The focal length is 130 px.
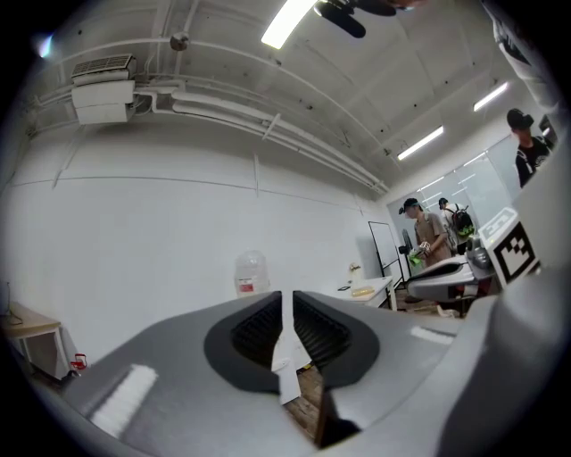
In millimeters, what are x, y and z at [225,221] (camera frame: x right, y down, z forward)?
(-562, -35, 1185)

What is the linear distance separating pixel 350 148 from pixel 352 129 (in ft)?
1.716

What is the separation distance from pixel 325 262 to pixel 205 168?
179.2cm

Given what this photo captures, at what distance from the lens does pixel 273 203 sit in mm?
1567

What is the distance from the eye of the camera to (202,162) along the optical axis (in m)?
1.269

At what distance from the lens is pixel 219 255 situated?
3.438ft

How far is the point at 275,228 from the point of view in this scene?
144.3cm

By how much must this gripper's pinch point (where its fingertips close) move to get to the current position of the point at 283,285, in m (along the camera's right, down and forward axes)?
(-0.032, 0.528, 1.132)

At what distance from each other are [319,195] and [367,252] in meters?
1.417

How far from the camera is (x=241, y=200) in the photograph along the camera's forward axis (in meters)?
1.354

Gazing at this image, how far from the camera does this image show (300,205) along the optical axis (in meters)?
1.787

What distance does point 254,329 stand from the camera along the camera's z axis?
0.069 m

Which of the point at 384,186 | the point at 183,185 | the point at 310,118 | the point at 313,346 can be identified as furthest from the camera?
the point at 384,186

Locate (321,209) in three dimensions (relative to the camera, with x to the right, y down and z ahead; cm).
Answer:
(55.1, -25.1, 201.2)

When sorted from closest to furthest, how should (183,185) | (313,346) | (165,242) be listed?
(313,346), (165,242), (183,185)

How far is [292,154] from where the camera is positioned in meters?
2.196

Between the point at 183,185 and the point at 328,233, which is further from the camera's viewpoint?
the point at 328,233

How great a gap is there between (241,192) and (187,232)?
677 millimetres

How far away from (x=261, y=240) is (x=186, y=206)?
77.0cm

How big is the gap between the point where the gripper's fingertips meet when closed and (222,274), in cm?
109.8

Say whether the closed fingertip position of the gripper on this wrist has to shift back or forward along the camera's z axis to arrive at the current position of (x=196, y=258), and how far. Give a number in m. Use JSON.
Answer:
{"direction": "forward", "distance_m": 0.834}

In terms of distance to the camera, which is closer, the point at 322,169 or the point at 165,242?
the point at 165,242

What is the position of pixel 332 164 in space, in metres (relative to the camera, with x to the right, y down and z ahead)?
(0.775, -1.016, 2.058)

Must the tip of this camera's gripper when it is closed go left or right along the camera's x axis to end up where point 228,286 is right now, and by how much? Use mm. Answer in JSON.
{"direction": "left", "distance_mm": 474}

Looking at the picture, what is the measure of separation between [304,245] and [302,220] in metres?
0.329

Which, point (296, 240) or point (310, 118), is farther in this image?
point (310, 118)

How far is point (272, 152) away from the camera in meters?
1.945
